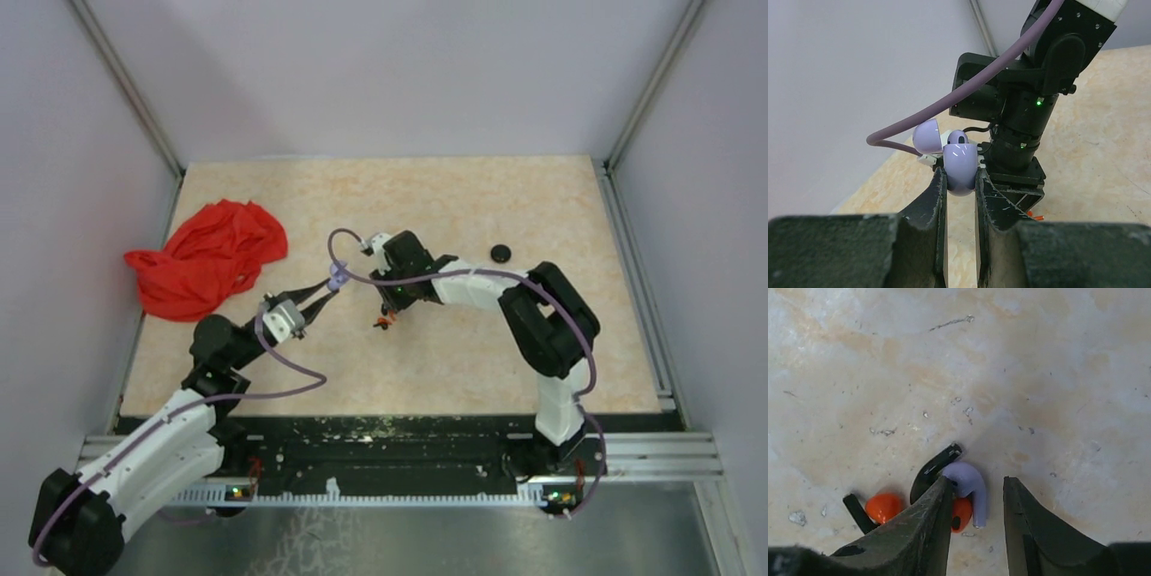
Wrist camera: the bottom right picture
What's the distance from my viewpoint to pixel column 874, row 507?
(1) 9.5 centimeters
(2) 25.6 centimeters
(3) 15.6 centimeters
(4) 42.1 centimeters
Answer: 3
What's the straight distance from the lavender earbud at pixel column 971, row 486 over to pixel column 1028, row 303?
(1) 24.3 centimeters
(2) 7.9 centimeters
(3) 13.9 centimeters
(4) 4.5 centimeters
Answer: 2
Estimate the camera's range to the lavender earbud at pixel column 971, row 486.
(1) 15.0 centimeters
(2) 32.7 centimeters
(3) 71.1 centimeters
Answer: 1
